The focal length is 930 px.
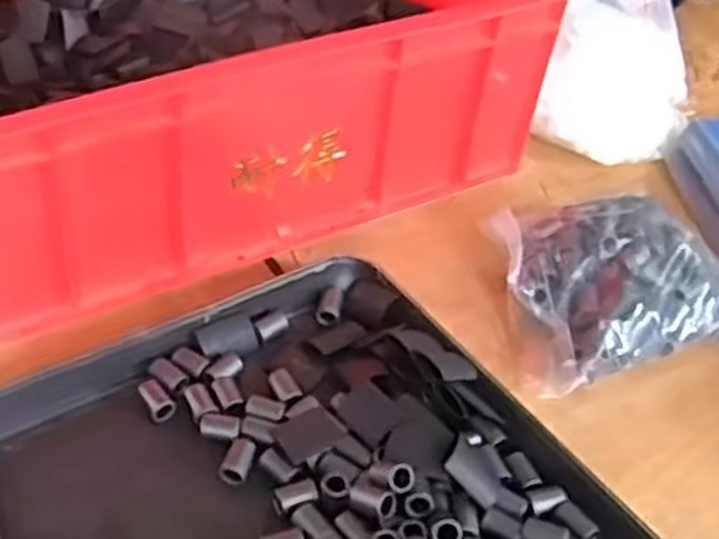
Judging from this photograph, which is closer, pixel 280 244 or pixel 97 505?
pixel 97 505

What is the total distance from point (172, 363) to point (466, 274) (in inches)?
7.77

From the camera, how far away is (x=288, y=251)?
59.2 cm

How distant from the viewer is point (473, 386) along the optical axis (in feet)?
1.650

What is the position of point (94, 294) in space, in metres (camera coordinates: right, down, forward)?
(-0.154, 0.015, 0.529)

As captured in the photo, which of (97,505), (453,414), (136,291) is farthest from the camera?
(136,291)

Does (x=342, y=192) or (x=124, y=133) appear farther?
(x=342, y=192)

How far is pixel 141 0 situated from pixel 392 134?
23.5 centimetres

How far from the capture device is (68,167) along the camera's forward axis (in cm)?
46.6

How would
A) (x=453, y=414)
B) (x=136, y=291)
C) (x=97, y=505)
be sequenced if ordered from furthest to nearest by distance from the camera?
1. (x=136, y=291)
2. (x=453, y=414)
3. (x=97, y=505)

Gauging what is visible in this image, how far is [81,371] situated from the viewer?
1.600ft

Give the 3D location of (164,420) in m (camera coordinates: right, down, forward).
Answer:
(-0.102, 0.079, 0.481)

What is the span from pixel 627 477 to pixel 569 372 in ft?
0.201

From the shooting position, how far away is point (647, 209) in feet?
1.892

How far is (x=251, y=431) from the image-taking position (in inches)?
18.58

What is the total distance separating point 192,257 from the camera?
551mm

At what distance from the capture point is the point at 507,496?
46.0 centimetres

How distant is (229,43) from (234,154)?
0.140m

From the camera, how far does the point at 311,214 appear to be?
58.6 cm

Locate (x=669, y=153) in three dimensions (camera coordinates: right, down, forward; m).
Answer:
(0.224, -0.085, 0.699)

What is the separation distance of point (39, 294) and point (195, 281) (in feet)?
0.315

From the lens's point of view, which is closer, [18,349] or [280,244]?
[18,349]

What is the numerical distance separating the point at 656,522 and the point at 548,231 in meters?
0.183
